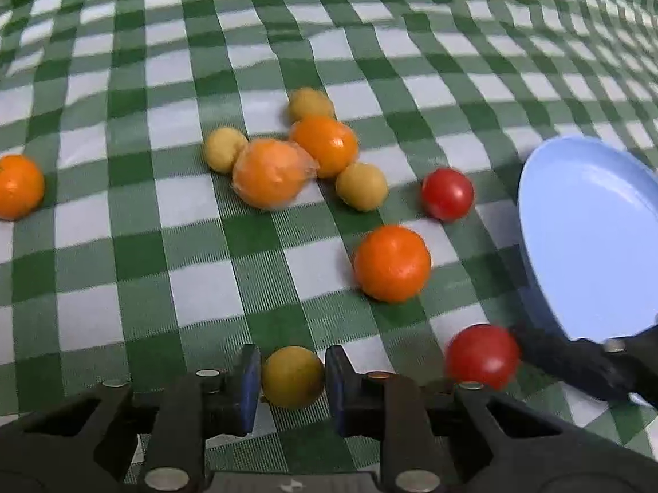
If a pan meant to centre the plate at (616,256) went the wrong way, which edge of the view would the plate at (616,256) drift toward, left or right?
right
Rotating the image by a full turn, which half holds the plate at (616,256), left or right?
right
